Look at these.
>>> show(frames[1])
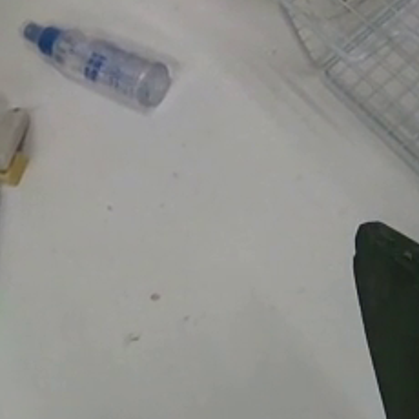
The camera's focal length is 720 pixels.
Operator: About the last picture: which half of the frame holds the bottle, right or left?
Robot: left
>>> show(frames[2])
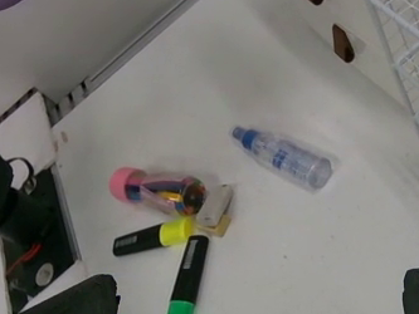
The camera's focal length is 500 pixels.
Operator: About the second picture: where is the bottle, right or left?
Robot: right
